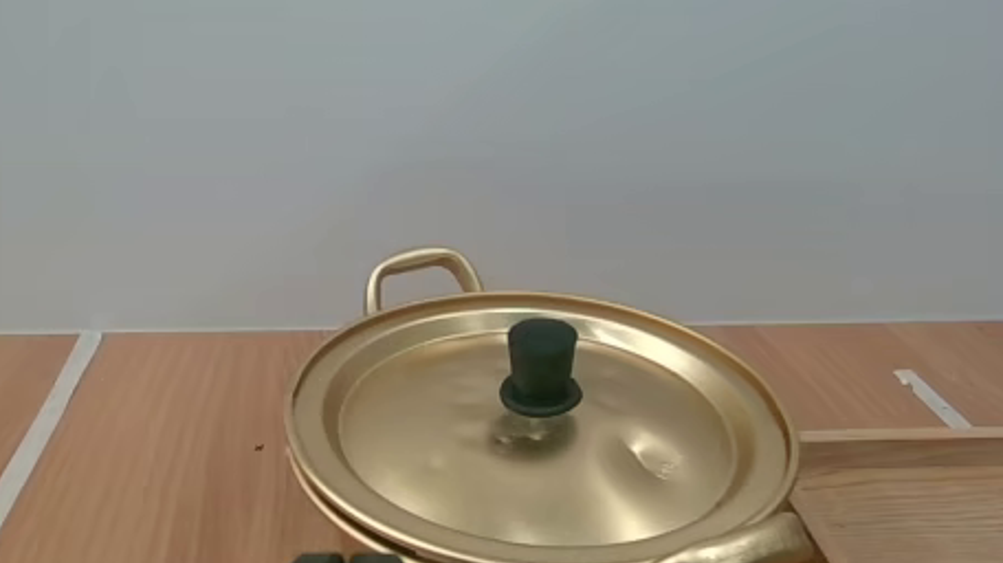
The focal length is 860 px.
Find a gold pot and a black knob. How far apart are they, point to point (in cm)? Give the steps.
Gold pot: pixel (559, 502), depth ~ 25.1 cm
Black knob: pixel (539, 390), depth ~ 28.1 cm
Gap across the image ~ 3.2 cm
Depth gap = 28.1 - 25.1 = 3.0 cm
Straight-line distance = sqrt(gap across the image**2 + depth gap**2) = sqrt(3.2**2 + 3.0**2) = 4.4 cm
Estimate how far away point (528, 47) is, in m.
0.43
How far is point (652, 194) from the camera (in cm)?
46.9
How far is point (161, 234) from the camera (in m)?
0.46
